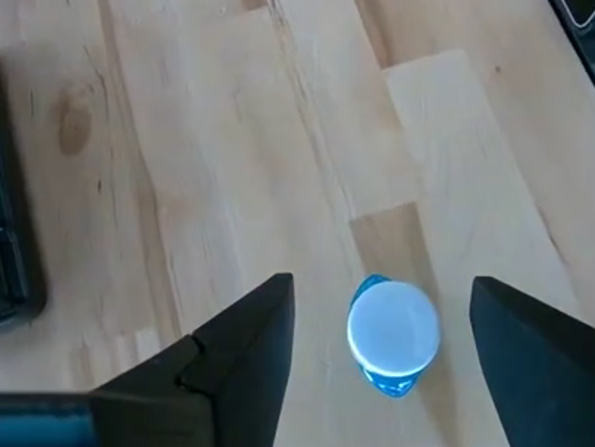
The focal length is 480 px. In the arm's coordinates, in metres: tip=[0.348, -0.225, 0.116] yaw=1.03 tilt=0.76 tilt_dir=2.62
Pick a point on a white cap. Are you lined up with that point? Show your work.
White cap: at (395, 331)
Where the gripper would land if it went straight down: (380, 310)
Error right in the image ≈ 0.003 m
Error up in the image ≈ -0.005 m
Image right, in the arm's axes = (cos(yaw), sin(yaw)) = (cos(1.03), sin(1.03)) = (0.515, 0.857)
Image up, in the arm's axes = (-sin(yaw), cos(yaw)) = (-0.857, 0.515)
Move = error right × image right + error up × image up = 0.003 × (0.515, 0.857) + (-0.005) × (-0.857, 0.515) = (0.006, 0.000) m
Target = tip + move = (0.348, -0.225) + (0.006, 0.000) = (0.354, -0.225) m
Distance to move = √(0.006² + 0.000²) = 0.006 m
Lined up (within 0.02 m)? 0.006 < 0.02, so yes
